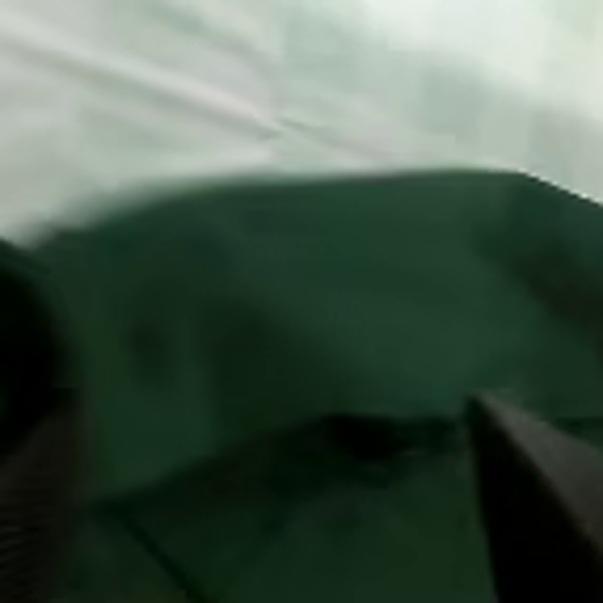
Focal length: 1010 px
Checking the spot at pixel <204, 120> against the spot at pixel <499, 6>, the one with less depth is the spot at pixel <204, 120>.
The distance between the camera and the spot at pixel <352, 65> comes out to 418 mm.
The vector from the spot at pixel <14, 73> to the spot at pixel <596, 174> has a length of 314 mm.
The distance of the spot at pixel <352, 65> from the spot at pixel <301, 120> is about 37 mm.
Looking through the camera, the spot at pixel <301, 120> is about 403 mm away.
